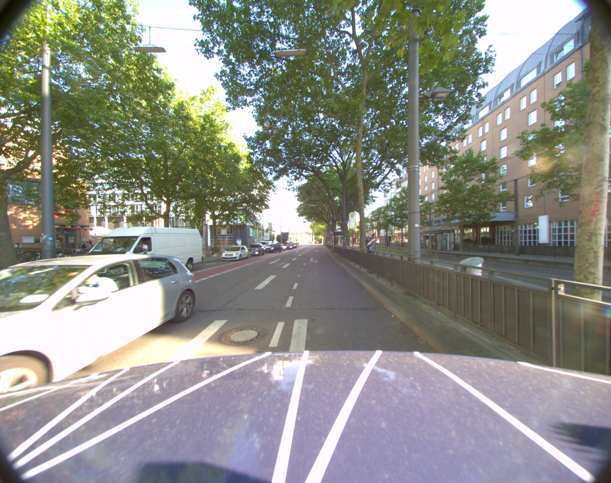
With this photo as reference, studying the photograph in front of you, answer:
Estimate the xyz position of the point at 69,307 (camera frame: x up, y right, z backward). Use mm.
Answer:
(-738, -2756, -2498)

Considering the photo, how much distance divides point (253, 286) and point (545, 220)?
37594mm

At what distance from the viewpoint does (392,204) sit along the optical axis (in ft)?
152

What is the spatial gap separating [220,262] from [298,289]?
1520cm

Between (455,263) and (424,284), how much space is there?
1435cm

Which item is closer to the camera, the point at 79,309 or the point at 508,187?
the point at 79,309

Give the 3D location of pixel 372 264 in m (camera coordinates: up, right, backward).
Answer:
(-0.80, 2.55, -8.32)

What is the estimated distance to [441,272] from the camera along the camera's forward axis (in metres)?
3.72

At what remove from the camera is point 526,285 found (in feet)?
26.6

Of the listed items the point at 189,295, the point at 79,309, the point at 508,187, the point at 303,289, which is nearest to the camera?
the point at 79,309

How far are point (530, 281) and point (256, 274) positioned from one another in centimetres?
1222

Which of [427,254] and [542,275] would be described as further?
[427,254]

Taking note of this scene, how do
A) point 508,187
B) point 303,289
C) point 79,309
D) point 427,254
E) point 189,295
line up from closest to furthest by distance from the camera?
point 79,309 < point 189,295 < point 303,289 < point 427,254 < point 508,187

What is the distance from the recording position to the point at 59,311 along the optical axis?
2.29 metres

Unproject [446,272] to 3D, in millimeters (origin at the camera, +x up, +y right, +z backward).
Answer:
(-482, 2372, -3644)

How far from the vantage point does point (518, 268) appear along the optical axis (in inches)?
495

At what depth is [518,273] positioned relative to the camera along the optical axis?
1096cm

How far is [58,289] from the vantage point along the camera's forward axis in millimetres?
3221

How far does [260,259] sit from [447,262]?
16.5m

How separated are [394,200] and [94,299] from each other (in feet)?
165

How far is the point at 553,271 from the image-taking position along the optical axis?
11.5 m

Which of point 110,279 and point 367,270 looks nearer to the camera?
point 110,279

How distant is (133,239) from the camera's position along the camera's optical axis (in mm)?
8965
